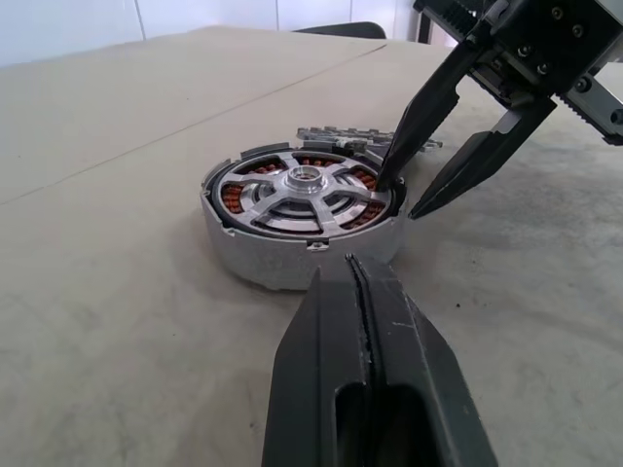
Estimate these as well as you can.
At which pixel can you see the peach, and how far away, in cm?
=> This photo doesn't show any peach.
Please give distance of the spot at (270, 321) from the spot at (201, 244). Roughly is fine.
=> 6 cm
Locate the spoked rotor with one point.
=> (302, 189)
Looking at this photo, what's the depth of the spot at (448, 321)? Roughly is fine.
=> 14 cm
